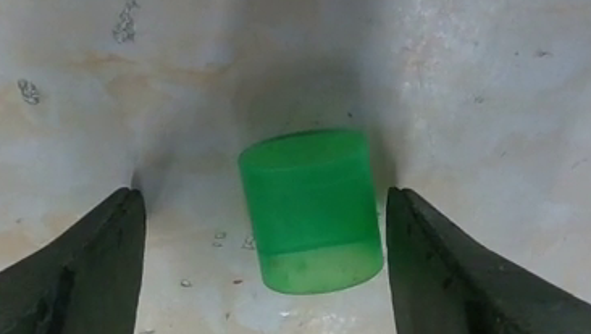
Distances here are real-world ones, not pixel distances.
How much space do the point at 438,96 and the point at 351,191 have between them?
27mm

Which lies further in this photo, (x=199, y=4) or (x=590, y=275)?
(x=590, y=275)

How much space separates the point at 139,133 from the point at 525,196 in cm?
8.6

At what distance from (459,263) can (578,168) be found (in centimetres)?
6.9

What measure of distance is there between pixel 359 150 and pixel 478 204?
0.035m

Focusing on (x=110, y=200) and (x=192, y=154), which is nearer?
(x=110, y=200)

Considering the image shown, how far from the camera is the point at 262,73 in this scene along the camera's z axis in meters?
0.139

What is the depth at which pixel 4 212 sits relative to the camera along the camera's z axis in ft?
0.498

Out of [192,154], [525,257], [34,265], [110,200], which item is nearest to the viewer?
[34,265]

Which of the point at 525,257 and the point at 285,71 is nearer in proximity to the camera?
the point at 285,71

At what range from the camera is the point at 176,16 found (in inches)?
5.19

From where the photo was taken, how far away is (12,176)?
0.483 ft

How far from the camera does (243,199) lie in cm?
15.4

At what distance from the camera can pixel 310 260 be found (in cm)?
14.6

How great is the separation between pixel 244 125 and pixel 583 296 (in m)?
0.095

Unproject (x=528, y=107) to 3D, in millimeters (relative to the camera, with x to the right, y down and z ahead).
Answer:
(48, -13, 147)

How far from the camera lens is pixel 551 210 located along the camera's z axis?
161mm

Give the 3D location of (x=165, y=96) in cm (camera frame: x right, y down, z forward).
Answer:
(-2.7, -1.5, 14.0)

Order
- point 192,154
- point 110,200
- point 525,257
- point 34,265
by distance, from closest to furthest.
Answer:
point 34,265 → point 110,200 → point 192,154 → point 525,257

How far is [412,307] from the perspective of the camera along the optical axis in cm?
12.2

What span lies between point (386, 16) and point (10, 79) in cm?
7.6

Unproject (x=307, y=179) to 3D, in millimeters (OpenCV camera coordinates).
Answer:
(2, 2, 139)

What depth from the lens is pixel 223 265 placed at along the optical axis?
6.42 inches
